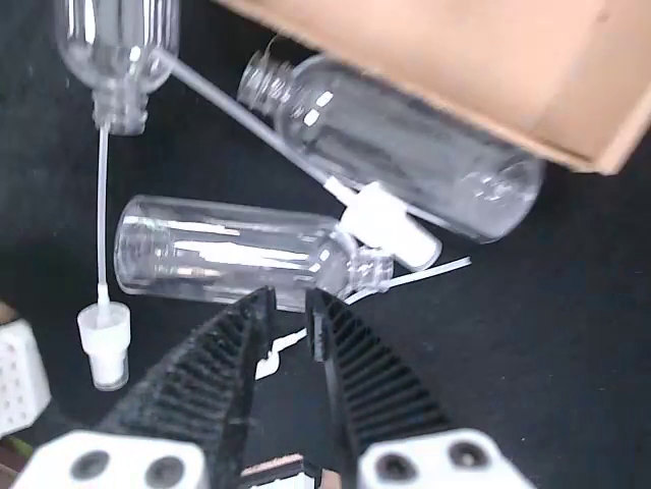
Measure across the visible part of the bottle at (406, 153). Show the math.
Actual span ≈ 13.3 cm
Edge pixels: (243, 74), (527, 212)
Span in the image = √((527 - 243)² + (212 - 74)²) = 316 px
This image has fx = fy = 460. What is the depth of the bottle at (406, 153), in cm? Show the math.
Depth = focal length · actual span / span in the image = 460 · 13.3 / 316 = 19.4 cm
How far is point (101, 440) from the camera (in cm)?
7.8
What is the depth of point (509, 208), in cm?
19.9
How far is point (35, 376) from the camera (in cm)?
24.6
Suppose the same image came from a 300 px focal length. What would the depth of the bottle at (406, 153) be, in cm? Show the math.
Depth = focal length · actual span / span in the image = 300 · 13.3 / 316 = 12.6 cm
